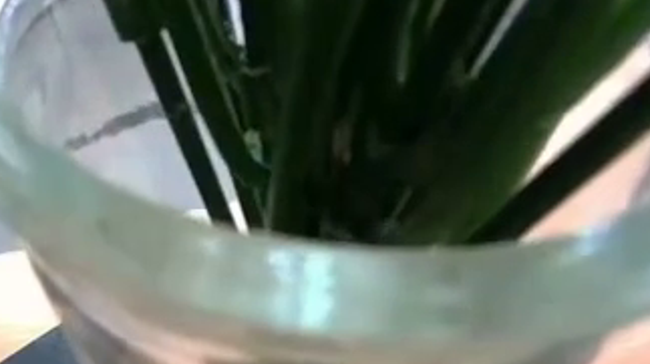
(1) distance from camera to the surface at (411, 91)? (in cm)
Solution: 7.1 centimetres
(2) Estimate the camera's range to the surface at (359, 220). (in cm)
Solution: 8.0 centimetres
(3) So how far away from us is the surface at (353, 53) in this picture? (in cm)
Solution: 6.7 centimetres
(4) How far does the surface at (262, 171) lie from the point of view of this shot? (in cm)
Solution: 8.0 centimetres
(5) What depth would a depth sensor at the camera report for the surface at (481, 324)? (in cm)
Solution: 5.4 centimetres
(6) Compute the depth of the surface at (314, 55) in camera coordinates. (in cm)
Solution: 6.6 centimetres
